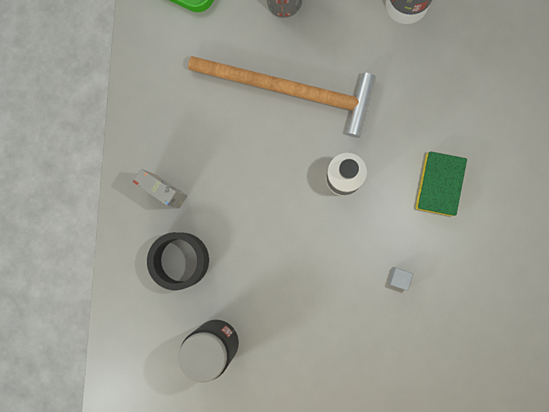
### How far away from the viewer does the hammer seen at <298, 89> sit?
The depth is 926 mm.

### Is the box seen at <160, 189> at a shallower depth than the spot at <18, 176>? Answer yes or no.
yes

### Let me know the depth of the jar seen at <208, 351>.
806 mm, roughly.

